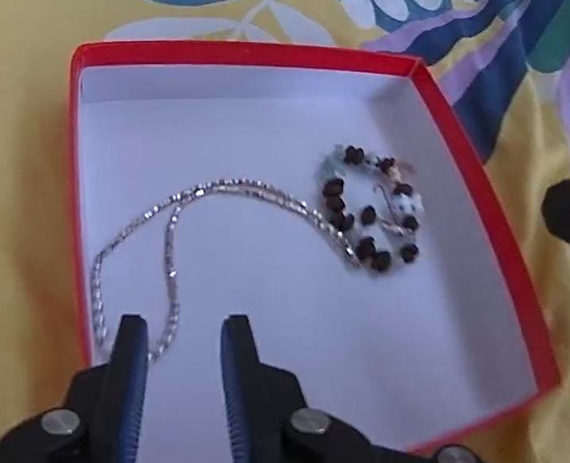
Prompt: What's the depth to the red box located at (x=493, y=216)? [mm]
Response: 244 millimeters

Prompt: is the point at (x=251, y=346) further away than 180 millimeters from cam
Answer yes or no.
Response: No

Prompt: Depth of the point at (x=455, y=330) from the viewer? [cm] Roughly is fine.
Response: 24 centimeters

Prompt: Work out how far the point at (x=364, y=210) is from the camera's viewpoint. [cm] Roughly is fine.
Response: 25 centimeters

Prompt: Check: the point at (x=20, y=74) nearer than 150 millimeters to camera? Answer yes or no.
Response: No

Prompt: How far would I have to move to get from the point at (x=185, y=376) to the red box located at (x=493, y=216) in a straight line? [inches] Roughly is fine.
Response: 7 inches

